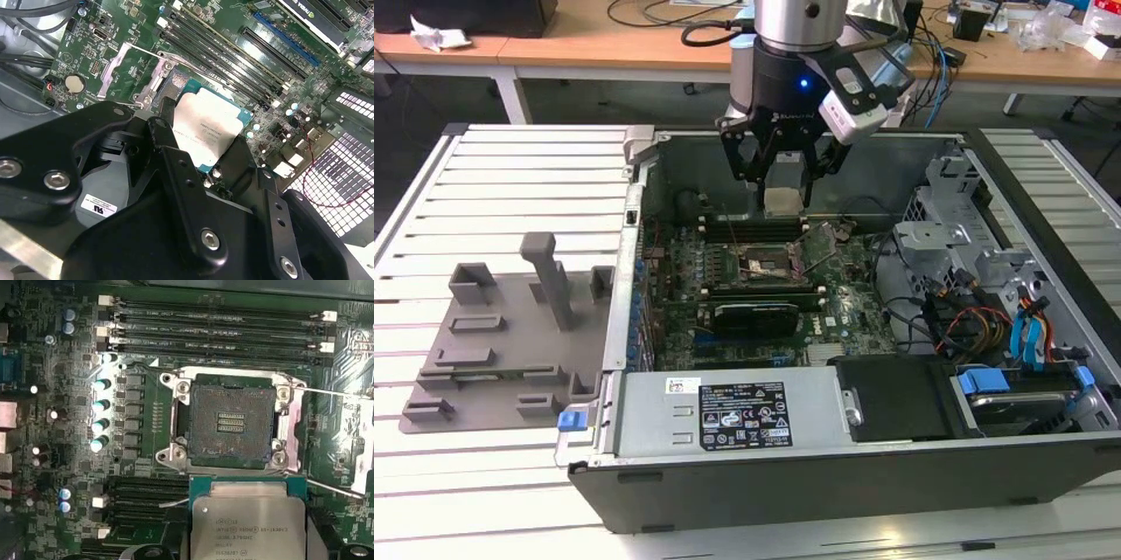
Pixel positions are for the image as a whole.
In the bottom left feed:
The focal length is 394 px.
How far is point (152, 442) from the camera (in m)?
0.280
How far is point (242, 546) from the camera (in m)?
0.143
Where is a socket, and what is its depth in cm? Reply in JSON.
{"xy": [227, 420], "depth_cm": 27.7}
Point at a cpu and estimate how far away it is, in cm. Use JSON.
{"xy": [245, 536], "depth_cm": 14.3}
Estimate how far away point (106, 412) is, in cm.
27.7
